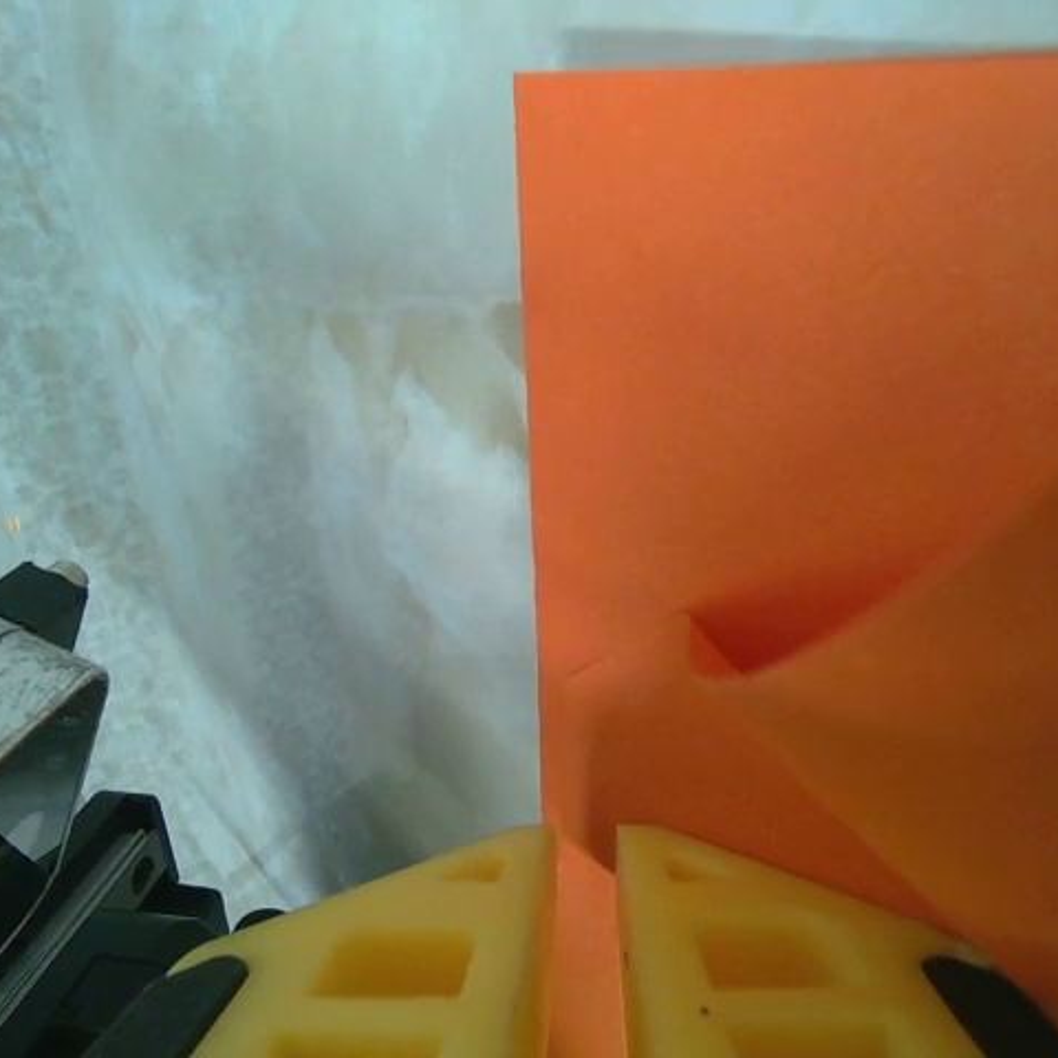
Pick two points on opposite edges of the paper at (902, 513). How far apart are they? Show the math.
Physical size ≈ 6.0 cm
Edges: (902, 62), (902, 911)
Size in pixels = 911 - 62 = 849 px
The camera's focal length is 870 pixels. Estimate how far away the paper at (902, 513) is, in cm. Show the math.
Depth = focal length * physical size / size in pixels = 870 * 6.0 / 849 = 6.1 cm
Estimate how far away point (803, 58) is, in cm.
5.7
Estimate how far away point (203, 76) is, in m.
0.123
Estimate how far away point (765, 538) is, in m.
0.066
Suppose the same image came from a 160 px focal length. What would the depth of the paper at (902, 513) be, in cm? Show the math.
Depth = focal length * physical size / size in pixels = 160 * 6.0 / 849 = 1.1 cm
